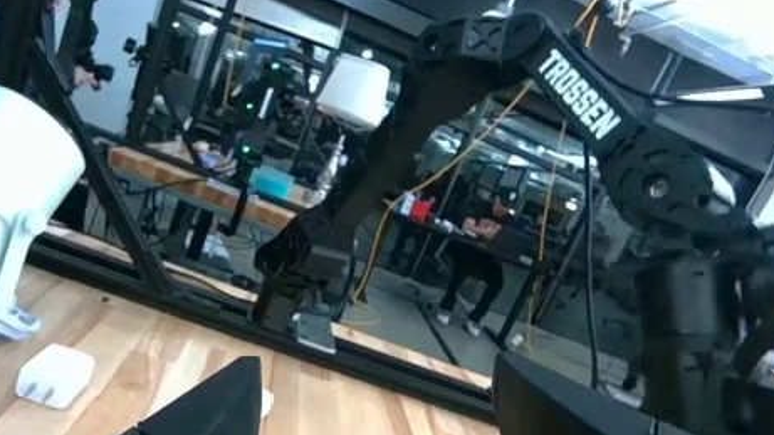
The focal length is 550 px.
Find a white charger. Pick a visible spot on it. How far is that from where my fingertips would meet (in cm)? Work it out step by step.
Where the fingertips would meet: pixel (392, 383), depth ≈ 10.9 cm
White charger: pixel (56, 373), depth ≈ 40.3 cm
Ahead = object depth - fingertip depth = 40.3 - 10.9 = 29.4 cm
Right of the fingertips ≈ -22.0 cm
Down from the fingertips ≈ 4.3 cm
Distance = √(ahead² + right² + down²) = √(29.4² + (-22.0)² + 4.3²) = 37.0 cm
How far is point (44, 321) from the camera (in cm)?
52.0
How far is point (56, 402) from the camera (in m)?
0.406
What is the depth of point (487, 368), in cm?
362.1
